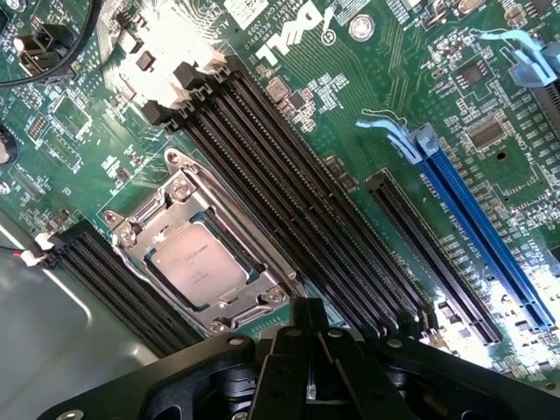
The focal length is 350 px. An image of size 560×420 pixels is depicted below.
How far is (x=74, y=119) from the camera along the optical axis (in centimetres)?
16.4

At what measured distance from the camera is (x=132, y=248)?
18.3cm

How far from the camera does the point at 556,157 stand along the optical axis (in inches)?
4.75

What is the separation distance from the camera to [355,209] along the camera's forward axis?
0.486 ft

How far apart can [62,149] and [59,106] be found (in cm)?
2.2

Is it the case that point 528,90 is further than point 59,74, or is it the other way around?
point 59,74

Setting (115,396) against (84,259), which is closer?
(115,396)

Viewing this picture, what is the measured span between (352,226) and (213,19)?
0.320ft

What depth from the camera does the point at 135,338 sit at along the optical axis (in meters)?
0.23

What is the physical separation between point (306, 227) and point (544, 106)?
9.5cm

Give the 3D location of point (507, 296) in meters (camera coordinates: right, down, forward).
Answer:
(0.099, 0.036, 0.148)

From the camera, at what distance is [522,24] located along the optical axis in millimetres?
106

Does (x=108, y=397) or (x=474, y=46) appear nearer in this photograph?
(x=108, y=397)

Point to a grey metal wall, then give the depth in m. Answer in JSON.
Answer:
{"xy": [52, 340], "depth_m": 0.194}

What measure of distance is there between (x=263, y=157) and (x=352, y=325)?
94mm

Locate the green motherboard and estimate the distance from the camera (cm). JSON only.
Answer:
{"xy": [351, 114], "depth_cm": 13.1}

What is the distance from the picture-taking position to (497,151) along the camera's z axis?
0.12 m

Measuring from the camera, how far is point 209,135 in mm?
149

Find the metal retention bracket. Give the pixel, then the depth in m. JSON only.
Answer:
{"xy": [254, 253], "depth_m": 0.166}

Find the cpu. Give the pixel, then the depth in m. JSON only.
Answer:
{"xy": [194, 262], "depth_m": 0.174}

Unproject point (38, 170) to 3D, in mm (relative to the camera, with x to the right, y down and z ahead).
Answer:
(-130, -24, 184)
